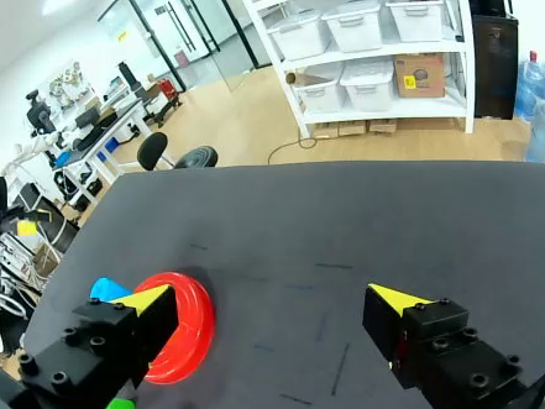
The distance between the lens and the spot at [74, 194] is 3.1 m.
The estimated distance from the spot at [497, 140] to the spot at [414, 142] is 0.6 m.
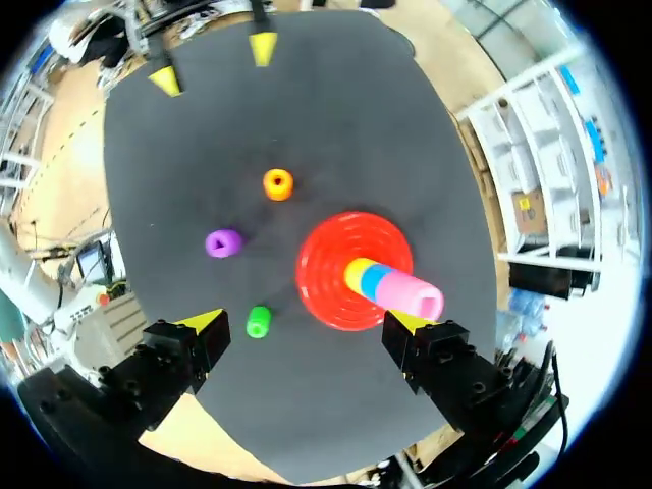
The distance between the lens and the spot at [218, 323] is 0.1 m.
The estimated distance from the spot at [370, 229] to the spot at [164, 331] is 0.3 m.
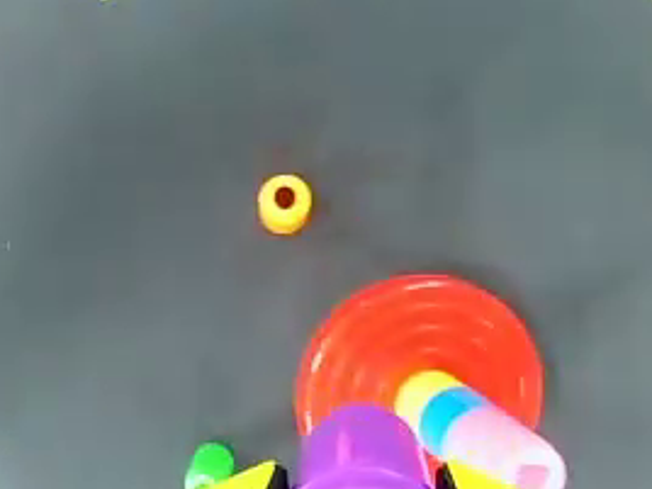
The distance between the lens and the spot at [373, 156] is 0.3 m.
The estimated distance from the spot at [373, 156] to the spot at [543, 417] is 0.2 m.
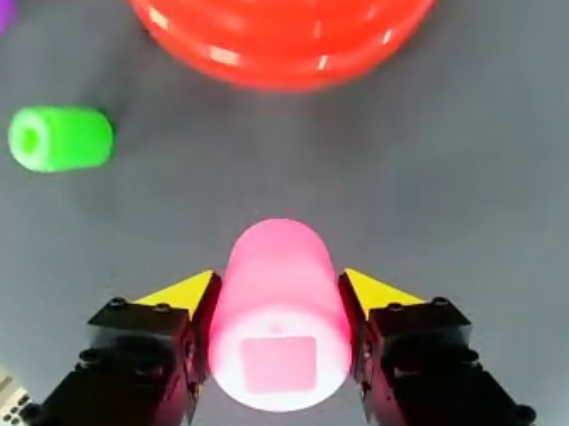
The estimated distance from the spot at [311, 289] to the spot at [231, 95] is 0.1 m.
